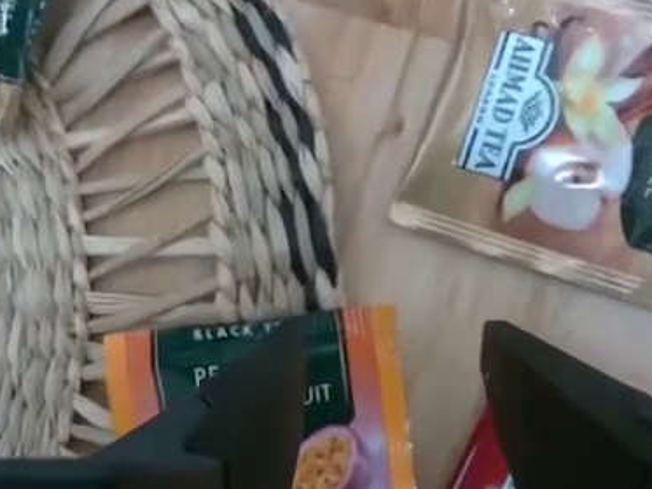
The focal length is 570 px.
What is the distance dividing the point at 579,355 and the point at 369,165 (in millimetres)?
65

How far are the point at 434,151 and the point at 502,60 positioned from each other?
0.086ft

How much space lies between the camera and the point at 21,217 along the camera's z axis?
14.8 centimetres

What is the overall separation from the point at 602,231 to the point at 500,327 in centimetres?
4.2

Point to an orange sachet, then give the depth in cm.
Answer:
[338, 423], 12.7 cm

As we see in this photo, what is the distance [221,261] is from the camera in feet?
0.448

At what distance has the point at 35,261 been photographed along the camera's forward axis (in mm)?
146

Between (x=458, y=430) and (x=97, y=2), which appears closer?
(x=458, y=430)

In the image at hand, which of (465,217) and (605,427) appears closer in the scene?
(605,427)

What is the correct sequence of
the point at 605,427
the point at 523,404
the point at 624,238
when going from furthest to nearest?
1. the point at 624,238
2. the point at 523,404
3. the point at 605,427

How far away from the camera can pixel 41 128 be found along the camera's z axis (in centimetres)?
14.9

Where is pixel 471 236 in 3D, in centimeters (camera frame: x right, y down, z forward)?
(3.4, -0.2, 13.0)

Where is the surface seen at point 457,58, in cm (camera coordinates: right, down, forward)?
(3.1, -4.4, 13.4)

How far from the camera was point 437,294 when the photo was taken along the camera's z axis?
13.1 cm

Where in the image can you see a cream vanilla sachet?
[616,142]

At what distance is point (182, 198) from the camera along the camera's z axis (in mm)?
141

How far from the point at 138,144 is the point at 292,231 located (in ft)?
0.152

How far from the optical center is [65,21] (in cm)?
14.9

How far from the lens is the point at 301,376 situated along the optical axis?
0.317 feet
